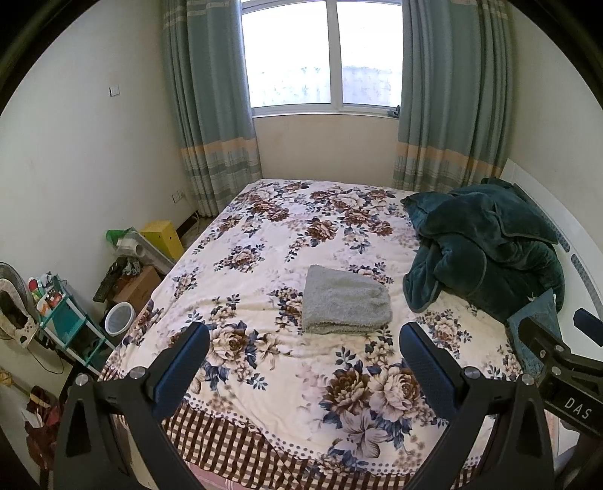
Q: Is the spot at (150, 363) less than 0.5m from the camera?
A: no
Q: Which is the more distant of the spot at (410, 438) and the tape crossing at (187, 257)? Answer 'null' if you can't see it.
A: null
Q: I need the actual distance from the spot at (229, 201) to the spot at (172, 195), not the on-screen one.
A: approx 0.67m
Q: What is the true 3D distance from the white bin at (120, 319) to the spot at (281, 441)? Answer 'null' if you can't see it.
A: Approximately 1.48m.
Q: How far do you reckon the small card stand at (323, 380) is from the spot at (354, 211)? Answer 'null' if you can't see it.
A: null
